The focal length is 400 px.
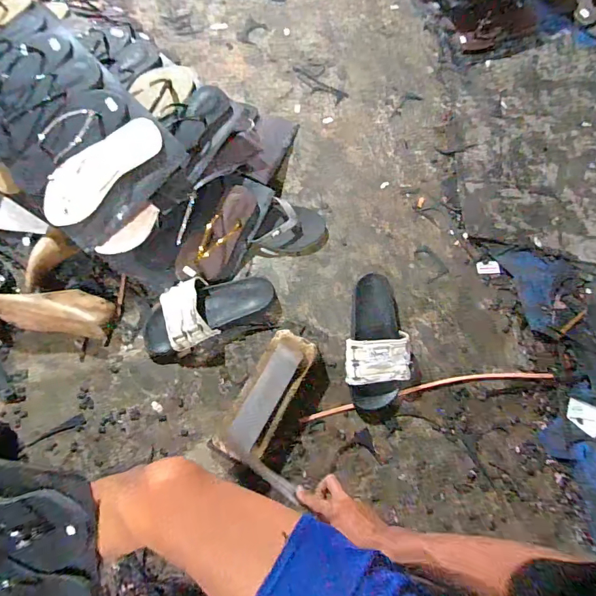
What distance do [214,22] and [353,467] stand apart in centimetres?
120.1

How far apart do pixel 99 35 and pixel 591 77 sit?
122.4 cm

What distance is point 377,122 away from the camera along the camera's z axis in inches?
40.05

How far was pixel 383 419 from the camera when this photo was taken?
0.736m

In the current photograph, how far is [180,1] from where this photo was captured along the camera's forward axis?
116.8cm

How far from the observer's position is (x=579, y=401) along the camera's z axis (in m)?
0.734

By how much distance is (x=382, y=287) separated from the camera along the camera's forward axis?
0.798 meters

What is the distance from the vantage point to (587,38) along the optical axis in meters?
1.127

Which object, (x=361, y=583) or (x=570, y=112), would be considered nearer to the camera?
(x=361, y=583)

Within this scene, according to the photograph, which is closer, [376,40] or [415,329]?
[415,329]

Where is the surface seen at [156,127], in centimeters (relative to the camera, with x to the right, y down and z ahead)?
(-25.6, -30.9, 73.1)

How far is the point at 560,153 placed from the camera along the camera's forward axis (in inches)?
38.28

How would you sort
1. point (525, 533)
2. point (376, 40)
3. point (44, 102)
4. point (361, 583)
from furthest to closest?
point (376, 40), point (44, 102), point (525, 533), point (361, 583)

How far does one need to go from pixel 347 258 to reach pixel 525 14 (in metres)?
0.897

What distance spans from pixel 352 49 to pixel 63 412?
111.8 centimetres

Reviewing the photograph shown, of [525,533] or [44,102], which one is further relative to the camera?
[44,102]

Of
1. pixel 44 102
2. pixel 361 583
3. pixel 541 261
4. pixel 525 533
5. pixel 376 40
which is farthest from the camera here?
pixel 376 40

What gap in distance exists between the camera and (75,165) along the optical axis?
0.731 m

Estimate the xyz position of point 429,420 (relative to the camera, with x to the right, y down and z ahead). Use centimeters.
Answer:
(24.0, 22.3, 73.6)

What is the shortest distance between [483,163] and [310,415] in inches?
28.04

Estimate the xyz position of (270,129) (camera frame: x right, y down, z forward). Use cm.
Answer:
(-6.5, -39.7, 95.1)

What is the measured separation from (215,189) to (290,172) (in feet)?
0.686

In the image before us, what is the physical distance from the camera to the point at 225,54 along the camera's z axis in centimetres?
108.0
